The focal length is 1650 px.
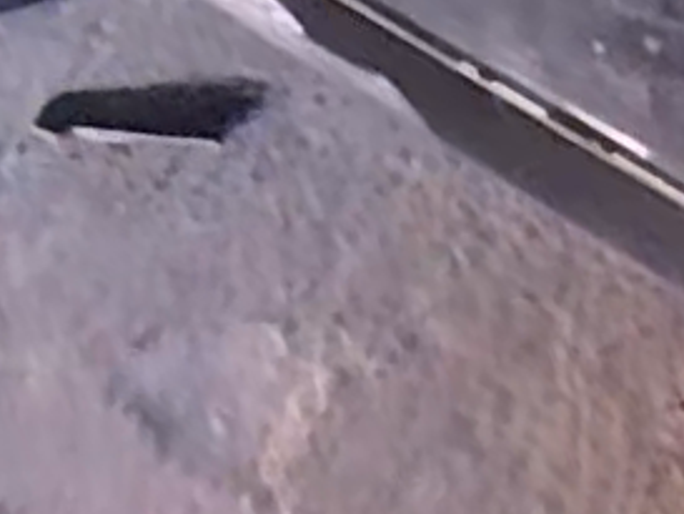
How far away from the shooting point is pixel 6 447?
71.4 centimetres

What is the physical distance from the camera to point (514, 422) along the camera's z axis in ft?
2.40

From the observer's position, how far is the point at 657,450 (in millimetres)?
728

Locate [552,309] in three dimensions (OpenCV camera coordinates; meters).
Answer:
(0.100, 0.025, 0.780)

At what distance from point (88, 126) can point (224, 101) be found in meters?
0.07

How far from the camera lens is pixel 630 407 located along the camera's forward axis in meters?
0.74

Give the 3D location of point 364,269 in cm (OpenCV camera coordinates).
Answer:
(1.1, 0.6, 79.0)

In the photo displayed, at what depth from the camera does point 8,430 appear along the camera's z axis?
720mm

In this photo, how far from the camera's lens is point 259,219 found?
809 millimetres

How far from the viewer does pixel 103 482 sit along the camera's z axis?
0.70 metres

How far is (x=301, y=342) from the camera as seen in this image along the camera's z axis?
0.76m

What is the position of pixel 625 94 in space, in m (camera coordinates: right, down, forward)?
(0.068, -0.039, 0.396)

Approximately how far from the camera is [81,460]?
71.0 cm

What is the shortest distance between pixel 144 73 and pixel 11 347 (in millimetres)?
190
